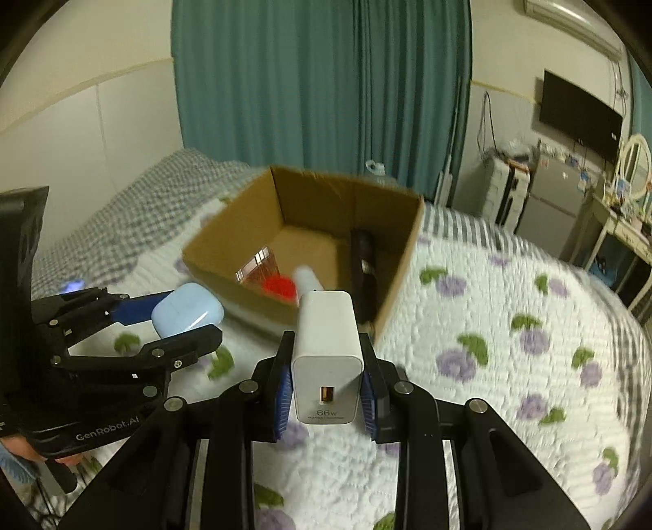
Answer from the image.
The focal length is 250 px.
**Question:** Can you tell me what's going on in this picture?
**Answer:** A black gripper holds a white USB charger over a bed with a floral quilt, where an open cardboard box holds a few small items, in a room with teal curtains and a wall-mounted TV.

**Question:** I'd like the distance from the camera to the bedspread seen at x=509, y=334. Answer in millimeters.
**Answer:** Approx. 242 mm.

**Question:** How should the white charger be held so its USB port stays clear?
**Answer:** Grip it by its sides

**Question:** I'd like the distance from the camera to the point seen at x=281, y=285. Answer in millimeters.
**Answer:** Approx. 250 mm.

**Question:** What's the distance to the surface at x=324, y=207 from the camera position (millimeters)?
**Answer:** Approx. 351 mm.

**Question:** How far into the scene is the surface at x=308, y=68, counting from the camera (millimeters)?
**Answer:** Approx. 1211 mm.

